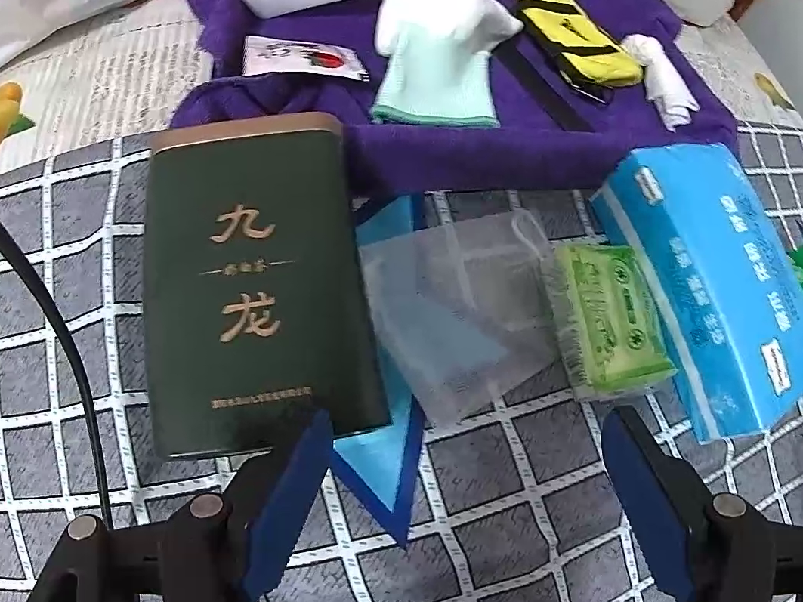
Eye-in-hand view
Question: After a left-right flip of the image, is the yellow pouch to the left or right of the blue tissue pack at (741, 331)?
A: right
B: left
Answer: A: right

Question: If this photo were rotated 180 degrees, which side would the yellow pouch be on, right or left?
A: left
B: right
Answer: A: left

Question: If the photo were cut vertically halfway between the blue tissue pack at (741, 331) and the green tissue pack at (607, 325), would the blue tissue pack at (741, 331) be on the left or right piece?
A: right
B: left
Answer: A: right

